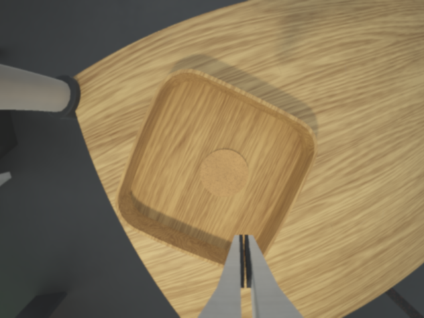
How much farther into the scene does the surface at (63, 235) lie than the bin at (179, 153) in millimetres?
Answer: The extra depth of the surface at (63, 235) over the bin at (179, 153) is 935 millimetres.
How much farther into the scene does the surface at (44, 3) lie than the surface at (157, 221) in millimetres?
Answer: The extra depth of the surface at (44, 3) over the surface at (157, 221) is 716 millimetres.
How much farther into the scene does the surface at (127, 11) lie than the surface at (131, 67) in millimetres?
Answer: The extra depth of the surface at (127, 11) over the surface at (131, 67) is 764 millimetres.
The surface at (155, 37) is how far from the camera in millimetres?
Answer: The photo places the surface at (155, 37) at a depth of 387 millimetres.
